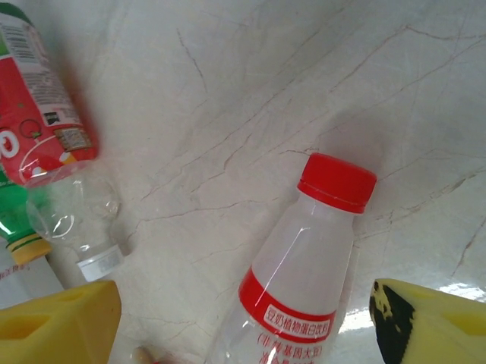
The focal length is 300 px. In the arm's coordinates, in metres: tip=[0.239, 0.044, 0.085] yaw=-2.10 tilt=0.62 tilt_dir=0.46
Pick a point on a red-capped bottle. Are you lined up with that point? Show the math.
Red-capped bottle: pixel (304, 288)
Spot straight below the gripper: (290, 255)
Offset right in the picture: about 0.006 m
Offset up in the picture: about -0.013 m
Picture right, in the arm's axes = (cos(yaw), sin(yaw)) = (cos(-2.10), sin(-2.10)) = (-0.505, -0.863)
Picture up, in the arm's axes = (-sin(yaw), cos(yaw)) = (0.863, -0.505)
Move = offset right * picture right + offset up * picture up = 0.006 * (-0.505, -0.863) + (-0.013) * (0.863, -0.505) = (-0.014, 0.001) m
Target = tip + move = (0.239, 0.044) + (-0.014, 0.001) = (0.225, 0.045) m
Length of the move = sqrt((-0.014)^2 + 0.001^2) = 0.014 m
Lined up (within 0.02 m)? 0.014 < 0.02, so yes
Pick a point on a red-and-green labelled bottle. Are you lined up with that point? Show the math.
Red-and-green labelled bottle: pixel (38, 114)
Spot straight below the gripper: (290, 255)
Offset right in the picture: about -0.178 m
Offset up in the picture: about 0.069 m
Picture right, in the arm's axes = (cos(yaw), sin(yaw)) = (cos(-2.10), sin(-2.10)) = (-0.505, -0.863)
Picture up, in the arm's axes = (-sin(yaw), cos(yaw)) = (0.863, -0.505)
Move = offset right * picture right + offset up * picture up = -0.178 * (-0.505, -0.863) + 0.069 * (0.863, -0.505) = (0.149, 0.119) m
Target = tip + move = (0.239, 0.044) + (0.149, 0.119) = (0.388, 0.163) m
Length of the move = sqrt(0.149^2 + 0.119^2) = 0.191 m
Lined up (within 0.02 m)? 0.191 >= 0.02, so no
